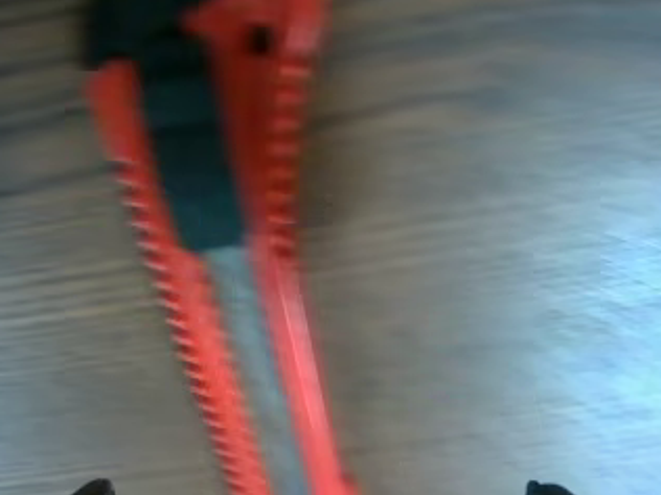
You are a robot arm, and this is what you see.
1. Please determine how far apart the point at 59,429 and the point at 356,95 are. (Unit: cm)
Around 10 centimetres
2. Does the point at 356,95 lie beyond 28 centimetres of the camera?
No
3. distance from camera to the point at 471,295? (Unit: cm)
Around 13 centimetres
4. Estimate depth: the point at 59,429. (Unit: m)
Around 0.15 metres
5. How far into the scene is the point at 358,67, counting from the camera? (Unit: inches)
Around 5 inches
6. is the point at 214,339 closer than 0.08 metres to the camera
No
